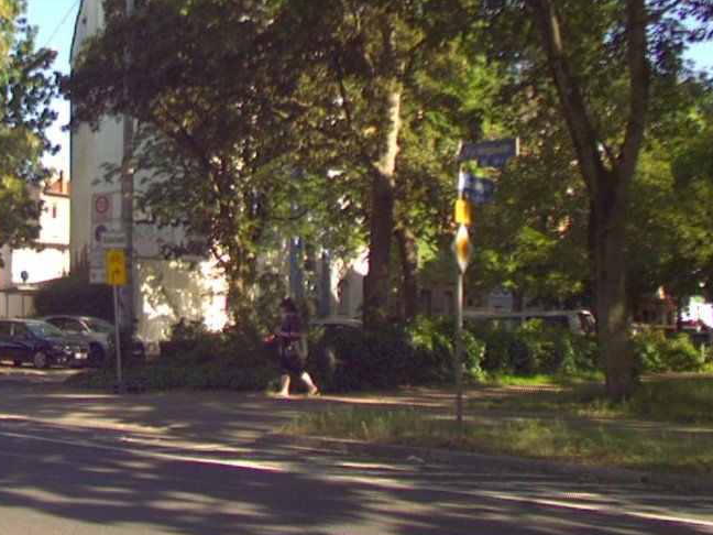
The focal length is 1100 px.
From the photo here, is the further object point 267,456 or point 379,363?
point 379,363

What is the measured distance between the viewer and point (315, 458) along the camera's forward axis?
1294cm

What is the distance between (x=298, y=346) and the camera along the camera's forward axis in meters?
19.0

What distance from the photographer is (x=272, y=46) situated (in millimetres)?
19809

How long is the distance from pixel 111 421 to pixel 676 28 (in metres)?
9.56

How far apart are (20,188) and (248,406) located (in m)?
22.2

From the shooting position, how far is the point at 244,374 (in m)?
21.2

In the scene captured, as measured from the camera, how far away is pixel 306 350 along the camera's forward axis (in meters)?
19.1

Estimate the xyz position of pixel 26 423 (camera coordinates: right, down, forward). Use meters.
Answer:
(-4.76, 2.25, 15.57)

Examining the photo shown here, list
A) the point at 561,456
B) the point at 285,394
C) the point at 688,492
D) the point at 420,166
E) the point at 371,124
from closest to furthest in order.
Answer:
the point at 688,492 < the point at 561,456 < the point at 285,394 < the point at 371,124 < the point at 420,166

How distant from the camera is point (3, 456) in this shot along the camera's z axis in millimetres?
11368

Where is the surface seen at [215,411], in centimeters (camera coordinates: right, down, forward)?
(-217, 217, 1710)

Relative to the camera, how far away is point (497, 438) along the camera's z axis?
13339 mm

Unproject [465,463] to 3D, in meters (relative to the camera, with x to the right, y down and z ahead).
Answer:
(1.10, 2.05, 12.51)

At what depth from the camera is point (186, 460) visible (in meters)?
11.9

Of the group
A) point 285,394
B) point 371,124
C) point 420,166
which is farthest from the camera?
point 420,166

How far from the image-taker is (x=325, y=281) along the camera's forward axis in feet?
189

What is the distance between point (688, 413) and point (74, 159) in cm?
4677

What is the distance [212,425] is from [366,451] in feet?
10.0

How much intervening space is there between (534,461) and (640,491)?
1.35m

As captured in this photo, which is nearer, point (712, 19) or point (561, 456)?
point (561, 456)

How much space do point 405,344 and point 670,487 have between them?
453 inches

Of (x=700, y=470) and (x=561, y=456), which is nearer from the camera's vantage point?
(x=700, y=470)
